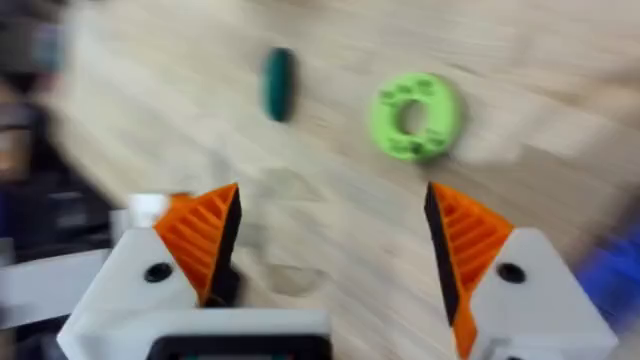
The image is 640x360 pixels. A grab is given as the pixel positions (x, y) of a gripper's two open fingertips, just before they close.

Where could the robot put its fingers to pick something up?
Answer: [[417, 115], [418, 63]]

